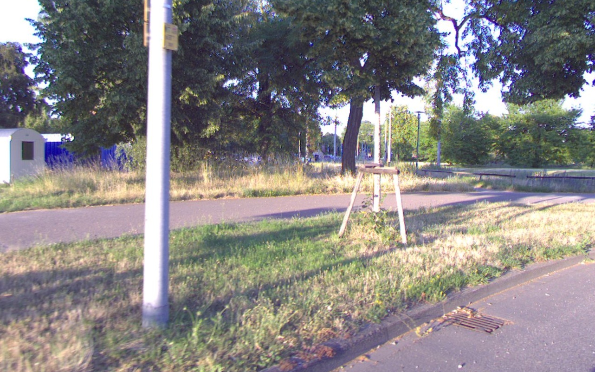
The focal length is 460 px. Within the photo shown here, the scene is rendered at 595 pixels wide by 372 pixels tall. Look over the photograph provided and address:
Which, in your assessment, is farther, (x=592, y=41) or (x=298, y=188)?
(x=298, y=188)

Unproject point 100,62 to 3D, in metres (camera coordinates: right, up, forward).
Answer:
(-5.56, 3.34, 12.41)

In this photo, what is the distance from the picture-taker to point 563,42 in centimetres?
1202

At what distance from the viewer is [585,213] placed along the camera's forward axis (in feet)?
39.2

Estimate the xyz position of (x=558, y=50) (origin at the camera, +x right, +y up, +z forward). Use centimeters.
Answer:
(677, 341, 1232)

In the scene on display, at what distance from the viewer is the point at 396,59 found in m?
7.29

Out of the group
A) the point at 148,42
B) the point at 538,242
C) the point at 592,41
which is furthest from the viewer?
the point at 592,41

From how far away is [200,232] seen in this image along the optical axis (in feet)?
25.7

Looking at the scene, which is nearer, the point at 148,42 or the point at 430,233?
the point at 148,42

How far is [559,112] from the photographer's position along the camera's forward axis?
56.4m

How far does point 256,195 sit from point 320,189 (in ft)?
8.68

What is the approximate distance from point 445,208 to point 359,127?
8939 millimetres

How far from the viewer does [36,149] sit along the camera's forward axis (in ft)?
67.6

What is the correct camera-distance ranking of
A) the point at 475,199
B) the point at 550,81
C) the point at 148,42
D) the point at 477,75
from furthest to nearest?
the point at 477,75
the point at 475,199
the point at 550,81
the point at 148,42

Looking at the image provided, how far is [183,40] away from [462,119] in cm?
5976

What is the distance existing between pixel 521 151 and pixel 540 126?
3.83 metres

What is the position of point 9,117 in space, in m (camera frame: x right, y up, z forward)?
(-39.26, 8.89, 59.93)

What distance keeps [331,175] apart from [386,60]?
1360 centimetres

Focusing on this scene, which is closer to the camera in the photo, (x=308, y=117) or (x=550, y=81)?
(x=550, y=81)

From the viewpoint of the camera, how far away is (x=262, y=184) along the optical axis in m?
15.7

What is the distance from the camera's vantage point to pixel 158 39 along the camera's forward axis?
3527 mm

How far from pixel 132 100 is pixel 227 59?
431 cm

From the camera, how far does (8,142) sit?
19.1 metres
